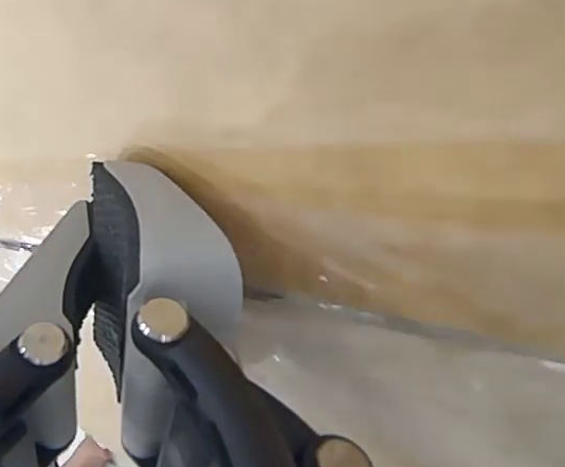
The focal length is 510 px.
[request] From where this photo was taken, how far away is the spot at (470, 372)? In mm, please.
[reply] 91 millimetres
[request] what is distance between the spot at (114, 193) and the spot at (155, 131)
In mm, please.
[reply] 15 millimetres
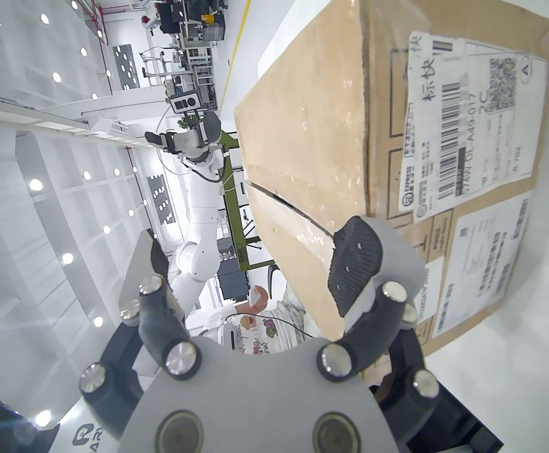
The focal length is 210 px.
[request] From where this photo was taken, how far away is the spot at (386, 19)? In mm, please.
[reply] 65 millimetres
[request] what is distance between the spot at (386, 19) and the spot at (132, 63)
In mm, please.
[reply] 7825 millimetres
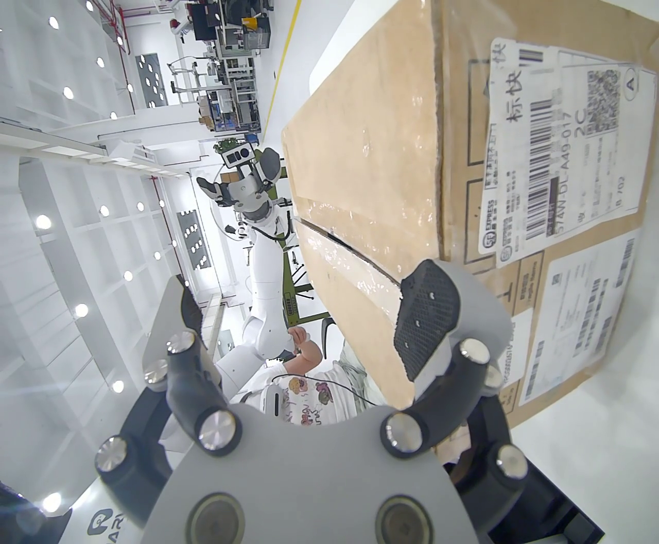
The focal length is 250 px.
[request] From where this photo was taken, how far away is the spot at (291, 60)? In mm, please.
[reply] 2817 millimetres
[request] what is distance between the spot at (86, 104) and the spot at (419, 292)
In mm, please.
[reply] 6795 millimetres
